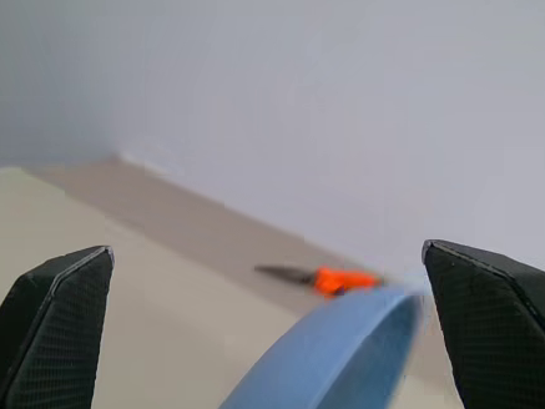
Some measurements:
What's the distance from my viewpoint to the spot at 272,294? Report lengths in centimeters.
54.0 centimeters
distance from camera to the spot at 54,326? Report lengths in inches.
2.6 inches
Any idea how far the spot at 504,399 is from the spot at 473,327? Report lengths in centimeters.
1.3 centimeters
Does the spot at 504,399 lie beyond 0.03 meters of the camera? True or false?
true
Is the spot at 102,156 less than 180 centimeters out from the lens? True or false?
true
